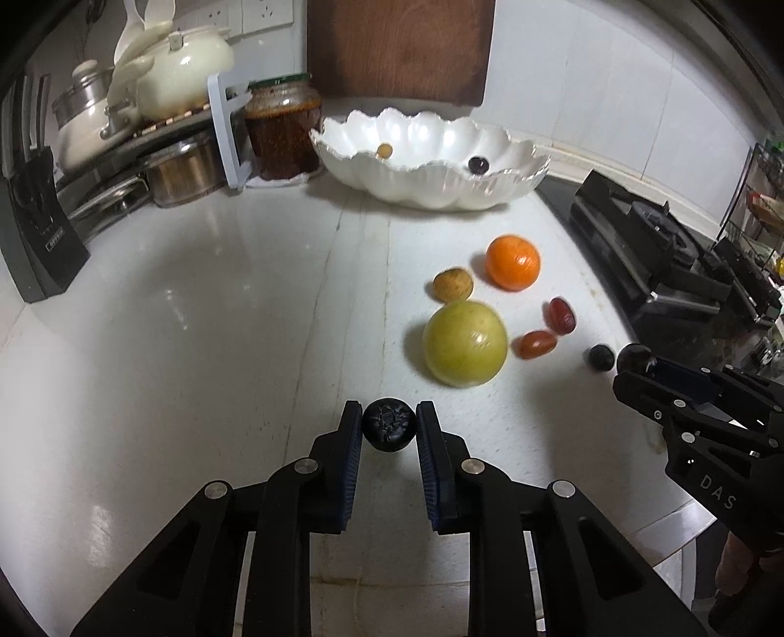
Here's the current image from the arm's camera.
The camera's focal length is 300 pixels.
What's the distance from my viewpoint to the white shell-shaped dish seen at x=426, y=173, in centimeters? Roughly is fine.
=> 22
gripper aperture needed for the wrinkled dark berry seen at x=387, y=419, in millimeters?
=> 21
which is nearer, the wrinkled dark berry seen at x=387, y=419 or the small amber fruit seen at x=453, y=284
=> wrinkled dark berry
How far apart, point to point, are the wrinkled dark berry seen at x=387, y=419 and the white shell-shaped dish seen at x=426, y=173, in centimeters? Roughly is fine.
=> 20
